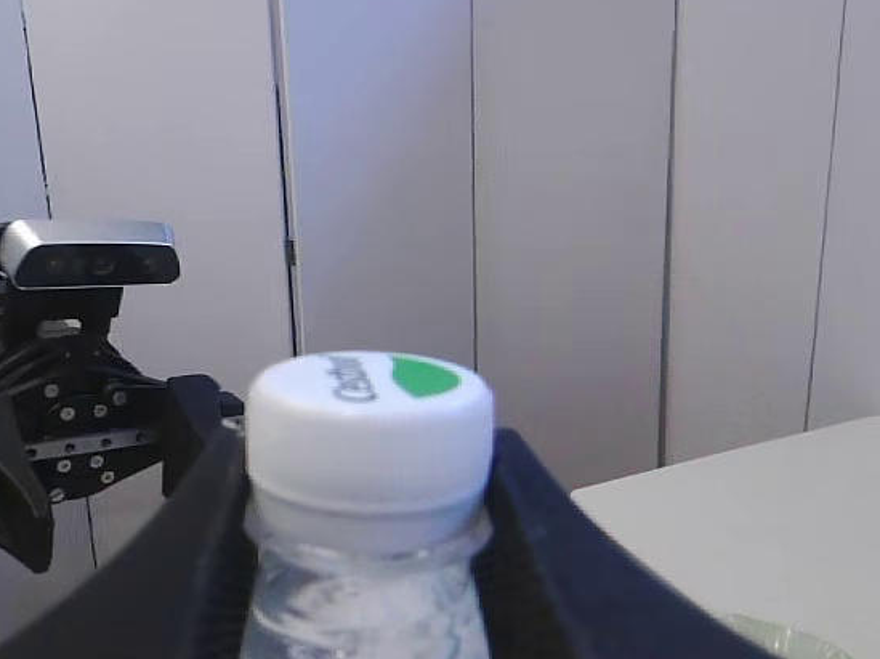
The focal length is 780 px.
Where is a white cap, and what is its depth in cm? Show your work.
Pixel: (369, 457)
Opposite edges: (247, 452), (491, 452)
Span in pixels = 491 - 247 = 244 px
Actual span ~ 3.0 cm
Depth = focal length * actual span / span in pixels = 780 * 3.0 / 244 = 9.6 cm
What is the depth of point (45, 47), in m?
1.236
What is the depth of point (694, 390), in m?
1.689
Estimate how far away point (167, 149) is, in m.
1.312
